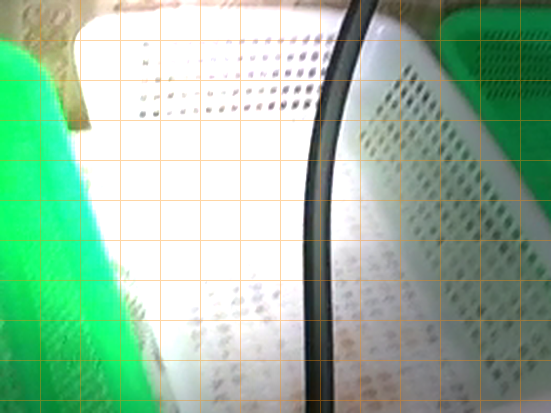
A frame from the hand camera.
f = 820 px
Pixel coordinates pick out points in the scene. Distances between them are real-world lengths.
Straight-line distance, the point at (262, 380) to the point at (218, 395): 0.030 m.
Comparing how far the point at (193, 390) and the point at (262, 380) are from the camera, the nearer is the point at (193, 390).
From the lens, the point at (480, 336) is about 0.553 m away.
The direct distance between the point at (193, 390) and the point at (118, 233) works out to 0.204 m.
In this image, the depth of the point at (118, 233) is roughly 0.568 m.
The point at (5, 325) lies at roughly 0.503 m from the camera.
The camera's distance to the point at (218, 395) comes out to 0.501 m.
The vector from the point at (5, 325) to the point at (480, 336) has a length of 0.309 m.
